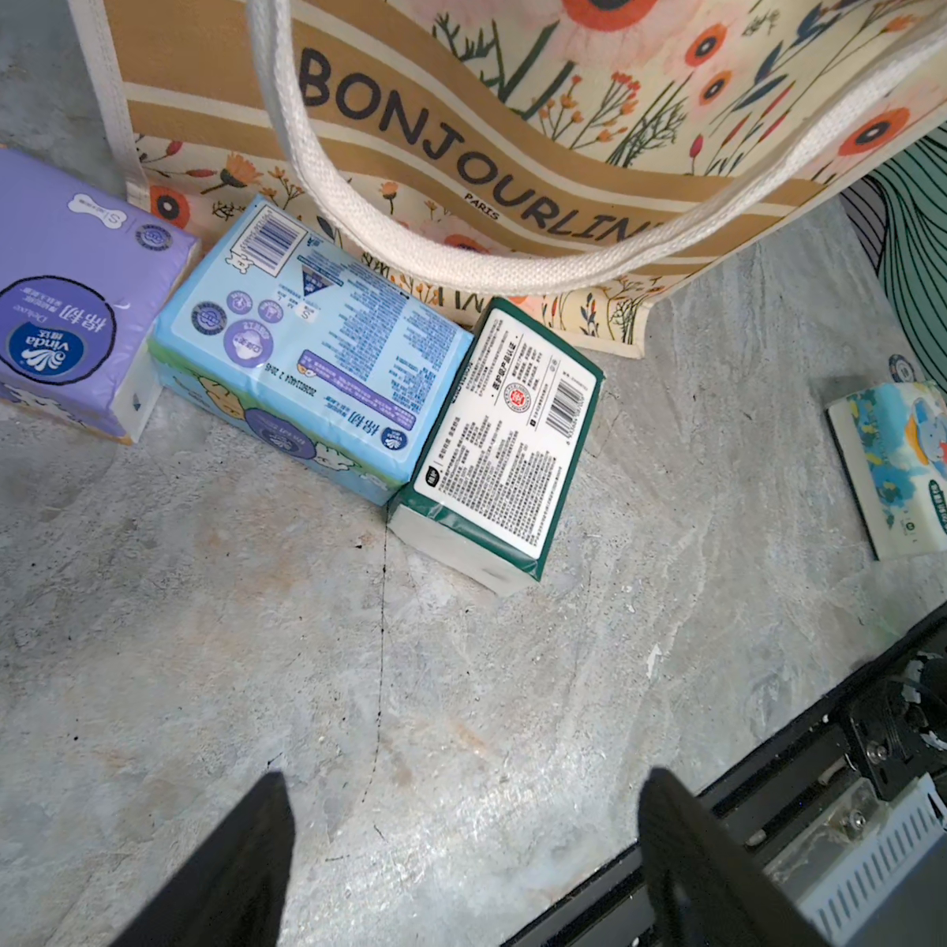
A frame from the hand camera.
Answer false or true: in the wrist camera view, the gripper is to the left of the light blue pack.
False.
If the robot shifts sideways to the camera's right, does it go away from or toward the light blue pack?
Away from.
